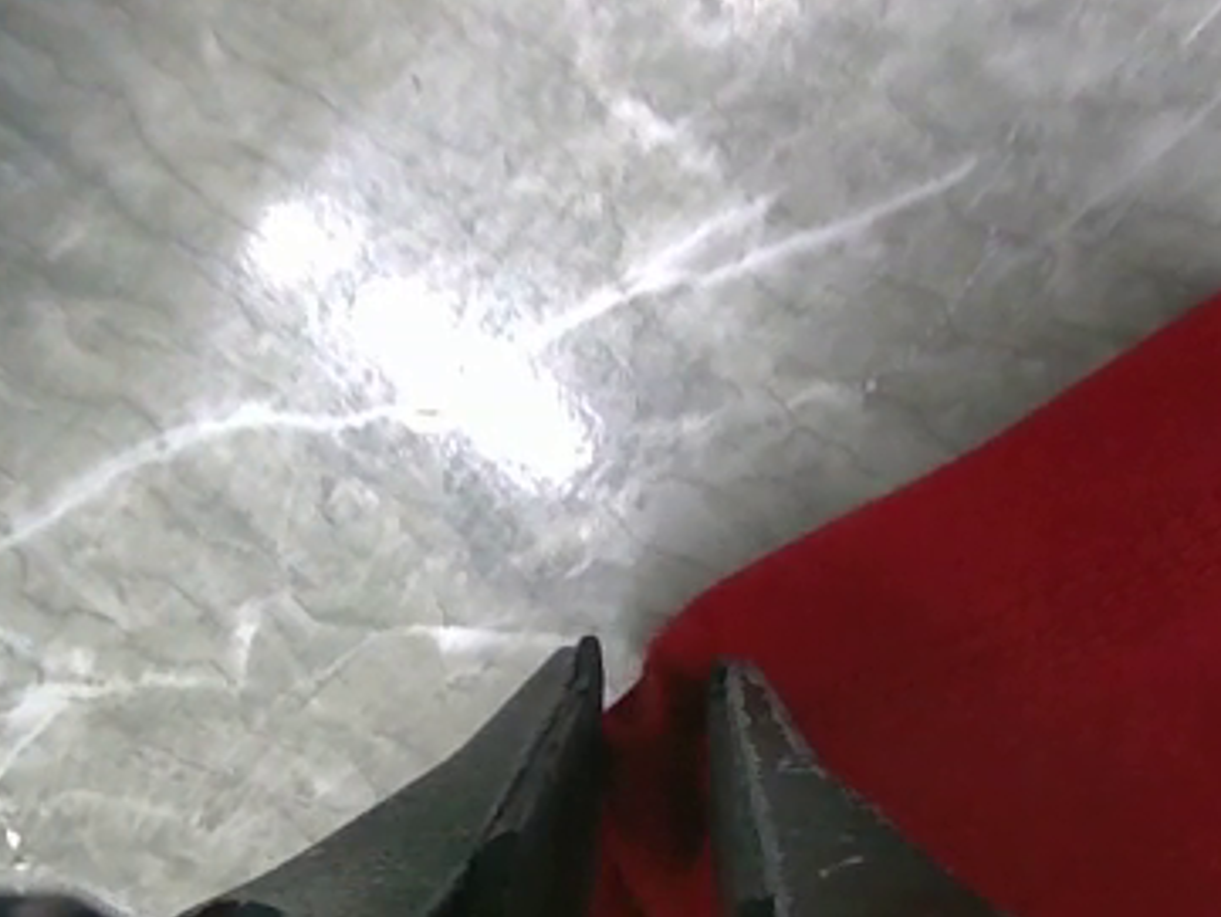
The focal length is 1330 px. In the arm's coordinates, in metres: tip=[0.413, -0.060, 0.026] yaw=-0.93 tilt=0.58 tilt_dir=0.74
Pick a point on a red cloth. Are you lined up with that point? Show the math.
Red cloth: at (1165, 668)
Where the gripper would land: (665, 640)
Gap right in the image ≈ 0.059 m
Gap up in the image ≈ 0.000 m
Image right, in the arm's axes = (cos(yaw), sin(yaw)) = (cos(-0.93), sin(-0.93)) = (0.598, -0.802)
Image up, in the arm's axes = (-sin(yaw), cos(yaw)) = (0.802, 0.598)
Move = gap right · image right + gap up · image up = 0.059 · (0.598, -0.802) + 0.000 · (0.802, 0.598) = (0.035, -0.047) m
Goal = tip + move = (0.413, -0.060) + (0.035, -0.047) = (0.448, -0.107) m
Distance to move = √(0.035² + (-0.047)²) = 0.059 m
Lined up (within 0.02 m)? 0.059 ≥ 0.02, so no
